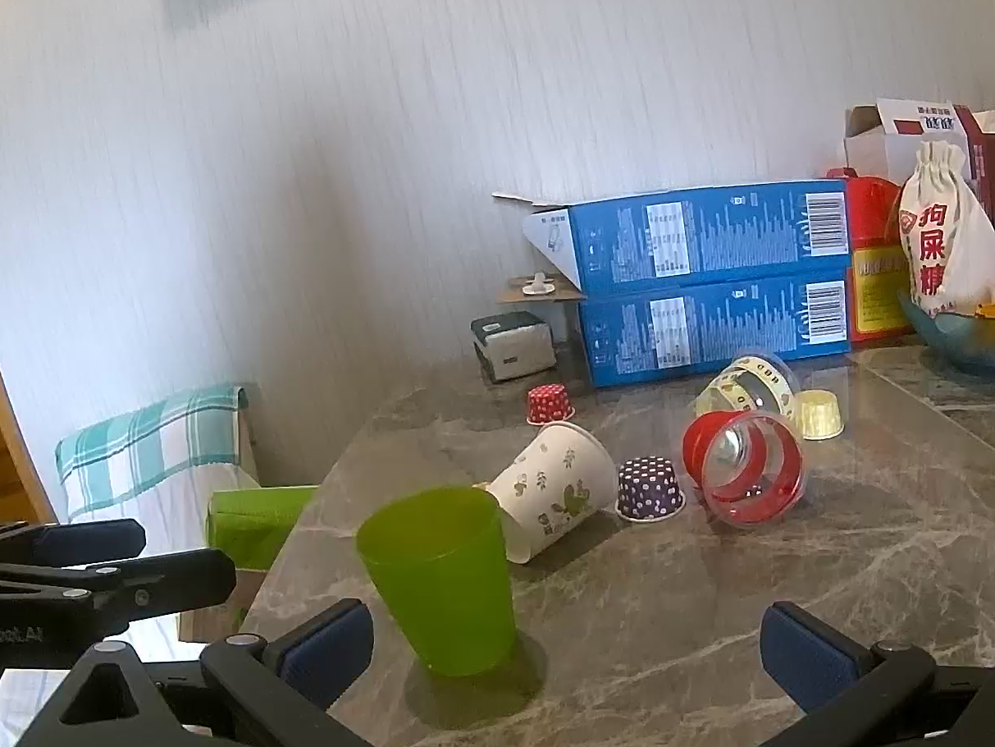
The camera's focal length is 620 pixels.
**How much is the width of the green plastic cup seen at (463, 570)? Roughly is fine.**
Around 6 cm

**Which is nearer in depth, the bowl seen at (974, 344) or the green plastic cup seen at (463, 570)?**
The green plastic cup

**The green plastic cup seen at (463, 570) — how long is it? Roughly is fine.**
Around 10 cm

**Estimate the distance that separates the bowl seen at (974, 344) and the green bag seen at (248, 522). Roughly is fine.**
Around 76 cm

